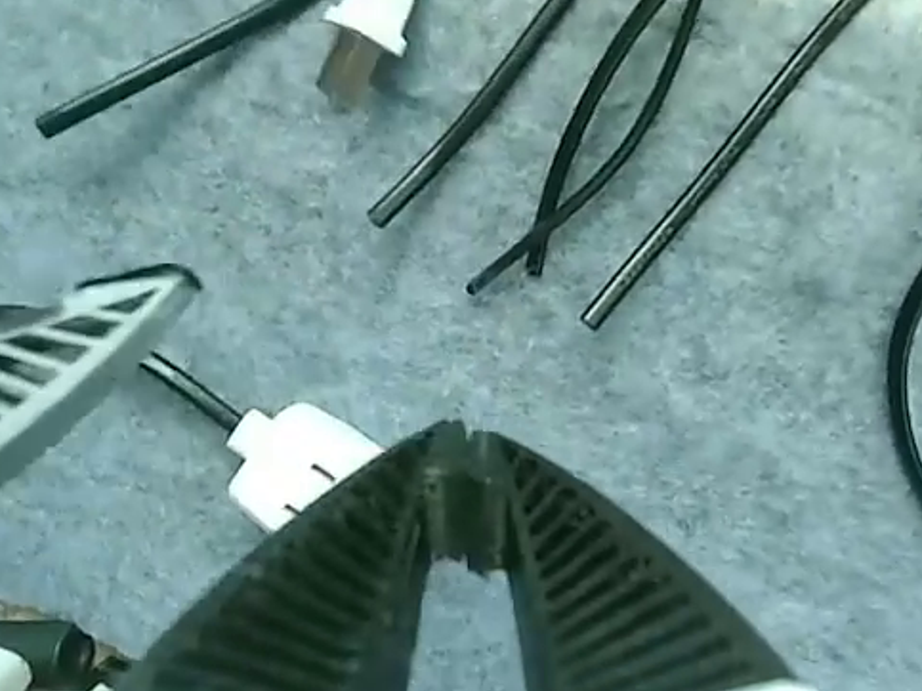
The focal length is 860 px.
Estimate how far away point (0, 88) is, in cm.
22.6
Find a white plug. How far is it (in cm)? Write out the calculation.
Position in the image: (294, 462)
Edges: (230, 494), (334, 417)
Apparent span = √((334 - 230)² + (494 - 417)²) = 129 px
True span ≈ 3.1 cm
Depth = focal length · true span / apparent span = 860 · 3.1 / 129 = 20.7 cm
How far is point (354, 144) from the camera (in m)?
0.22
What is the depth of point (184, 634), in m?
0.09
